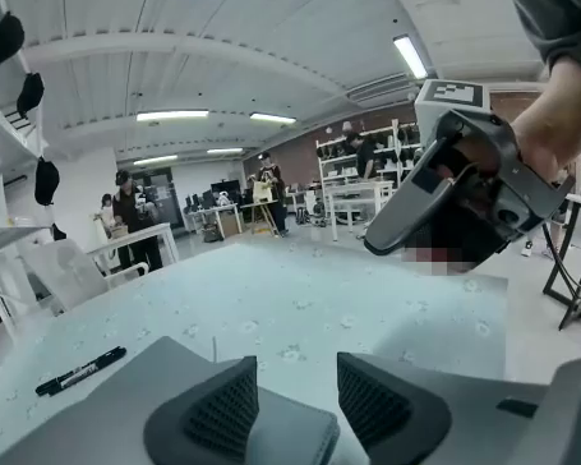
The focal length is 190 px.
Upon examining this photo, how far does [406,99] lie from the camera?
334.1 cm

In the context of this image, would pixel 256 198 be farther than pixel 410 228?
Yes

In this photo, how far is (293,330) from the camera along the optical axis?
0.21 m

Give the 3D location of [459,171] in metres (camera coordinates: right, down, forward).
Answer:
(0.130, -0.051, 0.120)

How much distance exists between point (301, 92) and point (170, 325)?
4.56 meters

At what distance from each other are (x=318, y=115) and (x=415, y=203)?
5.53 m

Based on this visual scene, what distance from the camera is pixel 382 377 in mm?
56

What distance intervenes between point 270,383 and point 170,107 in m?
4.50

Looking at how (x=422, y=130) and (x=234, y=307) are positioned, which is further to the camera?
(x=234, y=307)

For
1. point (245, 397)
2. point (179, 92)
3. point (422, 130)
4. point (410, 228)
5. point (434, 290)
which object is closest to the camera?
point (245, 397)

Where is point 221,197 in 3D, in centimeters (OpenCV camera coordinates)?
(-173.3, -90.7, 473.6)

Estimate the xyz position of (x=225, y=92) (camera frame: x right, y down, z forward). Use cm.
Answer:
(-119.8, -262.4, 315.4)

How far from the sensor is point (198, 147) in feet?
16.49

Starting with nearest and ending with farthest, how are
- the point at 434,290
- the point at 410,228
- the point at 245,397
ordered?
the point at 245,397, the point at 410,228, the point at 434,290

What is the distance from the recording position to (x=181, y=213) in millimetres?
5073

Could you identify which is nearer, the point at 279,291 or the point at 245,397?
the point at 245,397

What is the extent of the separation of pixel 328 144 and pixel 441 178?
4982mm

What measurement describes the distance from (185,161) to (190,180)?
1.931 feet

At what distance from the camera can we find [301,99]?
3876 millimetres

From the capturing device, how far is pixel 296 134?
5.19 metres

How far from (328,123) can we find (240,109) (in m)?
2.19

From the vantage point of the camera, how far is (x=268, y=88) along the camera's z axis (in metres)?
3.32

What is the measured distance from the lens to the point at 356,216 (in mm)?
3941
